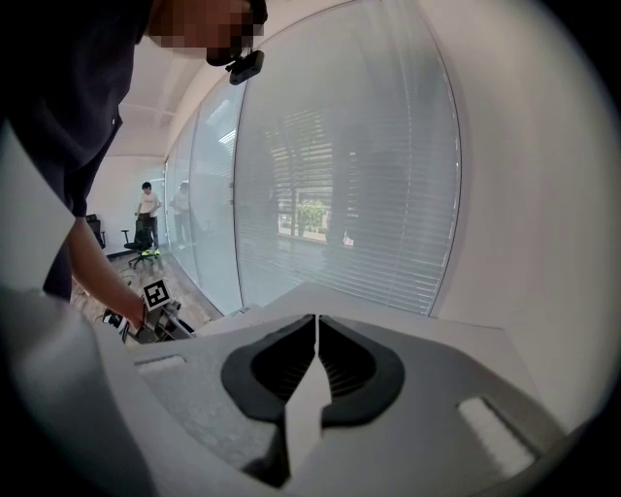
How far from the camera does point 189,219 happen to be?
1308mm

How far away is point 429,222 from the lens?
349mm

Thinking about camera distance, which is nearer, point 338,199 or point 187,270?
point 338,199

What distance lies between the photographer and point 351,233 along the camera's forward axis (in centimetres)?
47.6

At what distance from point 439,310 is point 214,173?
1.41 meters

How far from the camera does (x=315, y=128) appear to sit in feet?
1.50

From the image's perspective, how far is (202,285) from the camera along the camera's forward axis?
4.659ft

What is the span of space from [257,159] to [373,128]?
53.0 centimetres

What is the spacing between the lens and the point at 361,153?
1.326 ft

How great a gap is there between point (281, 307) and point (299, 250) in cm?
23.4

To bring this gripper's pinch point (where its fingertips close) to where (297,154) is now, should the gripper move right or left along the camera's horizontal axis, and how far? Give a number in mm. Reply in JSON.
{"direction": "left", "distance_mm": 56}

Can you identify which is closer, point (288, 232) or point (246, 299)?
point (288, 232)

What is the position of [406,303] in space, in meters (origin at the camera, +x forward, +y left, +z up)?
(0.420, -0.306, -0.191)

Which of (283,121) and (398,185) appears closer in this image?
(398,185)

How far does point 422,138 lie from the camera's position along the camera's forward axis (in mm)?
303

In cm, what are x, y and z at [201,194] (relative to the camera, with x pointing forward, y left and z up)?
(103.8, 95.8, 43.7)

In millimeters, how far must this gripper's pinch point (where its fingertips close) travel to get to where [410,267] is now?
421

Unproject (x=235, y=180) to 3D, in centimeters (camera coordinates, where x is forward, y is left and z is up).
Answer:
(74.5, 45.0, 37.8)

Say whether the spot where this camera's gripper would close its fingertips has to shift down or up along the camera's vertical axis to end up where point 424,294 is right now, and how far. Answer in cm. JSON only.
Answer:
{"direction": "down", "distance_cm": 10.1}

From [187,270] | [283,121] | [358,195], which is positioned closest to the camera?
[358,195]

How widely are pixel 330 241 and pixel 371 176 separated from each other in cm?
25.5

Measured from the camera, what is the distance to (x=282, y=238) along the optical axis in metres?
0.63

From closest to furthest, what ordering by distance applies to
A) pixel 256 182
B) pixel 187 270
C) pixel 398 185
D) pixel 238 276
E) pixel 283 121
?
pixel 398 185 < pixel 283 121 < pixel 256 182 < pixel 238 276 < pixel 187 270

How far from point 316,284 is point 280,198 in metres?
0.39

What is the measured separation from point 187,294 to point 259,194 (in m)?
1.82

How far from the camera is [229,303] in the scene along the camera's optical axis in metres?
1.08

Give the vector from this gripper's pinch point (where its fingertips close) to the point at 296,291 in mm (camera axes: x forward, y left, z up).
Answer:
(461, 61, -131)
